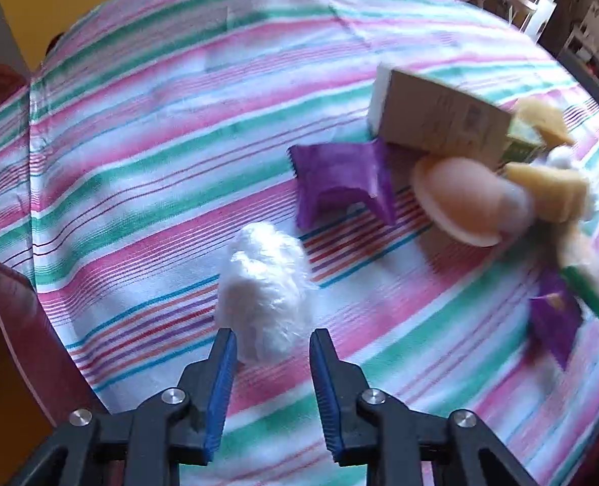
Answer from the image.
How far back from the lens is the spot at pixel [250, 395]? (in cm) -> 13.8 centimeters
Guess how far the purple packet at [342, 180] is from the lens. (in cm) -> 16.2 centimeters
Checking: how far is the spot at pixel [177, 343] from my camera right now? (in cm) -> 14.4 centimeters
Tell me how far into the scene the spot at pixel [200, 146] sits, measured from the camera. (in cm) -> 20.1 centimeters
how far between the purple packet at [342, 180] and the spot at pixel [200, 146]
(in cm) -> 10.4 centimeters
